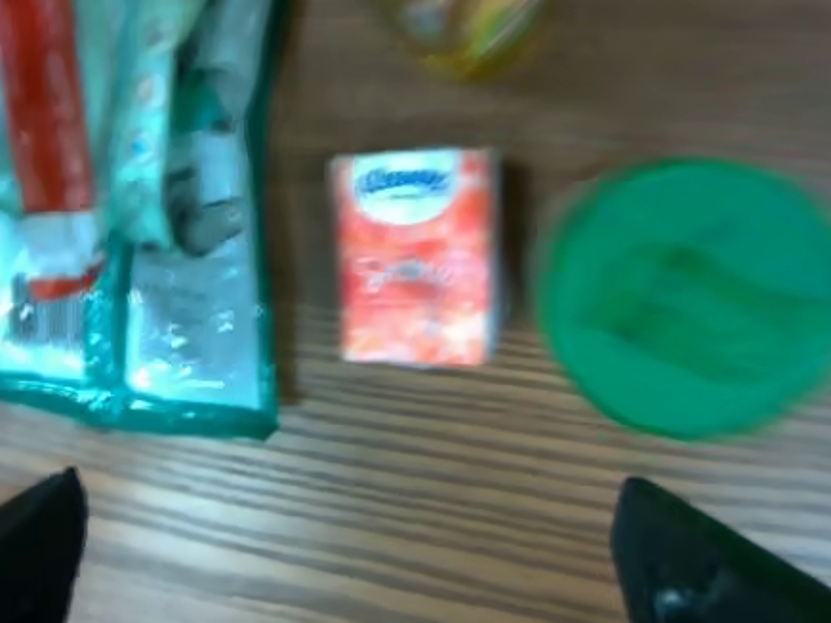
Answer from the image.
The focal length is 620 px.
By how much should the gripper move forward to bring its tips level with the green lid? Answer in a sentence.
Depth-wise, along the approach, the green lid lies in front of the fingers by 5 cm.
Relative to where the hand is now, is the green lid left or right? Answer in a sentence.
To line up with the green lid, the gripper must shift right.
camera image wise should i go up or down to be aiming at the green lid
Answer in a sentence.
The gripper, to aim squarely at the green lid, must move in the image up.
